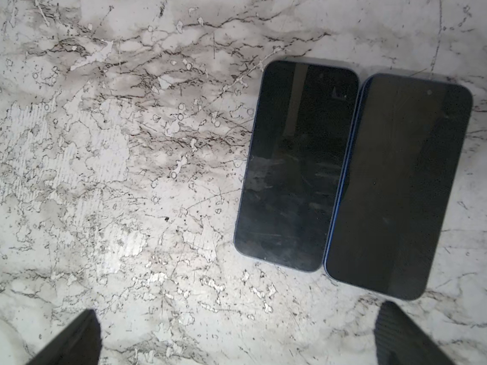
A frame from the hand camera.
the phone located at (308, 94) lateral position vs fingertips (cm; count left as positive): -7
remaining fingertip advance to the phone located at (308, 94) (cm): 15
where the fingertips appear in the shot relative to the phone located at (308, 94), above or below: below
